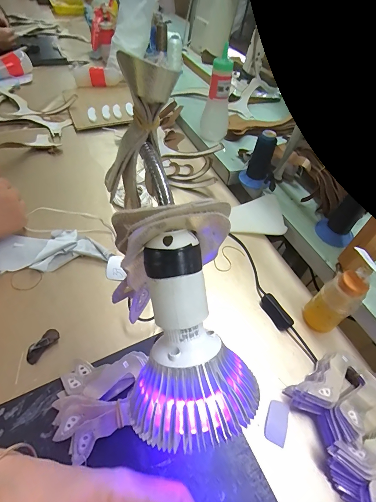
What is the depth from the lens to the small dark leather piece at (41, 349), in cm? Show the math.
Edges: (27, 362), (58, 331)
Physical span across the line of sight ≈ 6.1 cm
Apparent span = √((58 − 27)² + (362 − 331)²) = 44 px
Focal length ≈ 270 px
Distance from the camera = focal length × physical span / apparent span = 270 × 6.1 / 44 = 37.4 cm
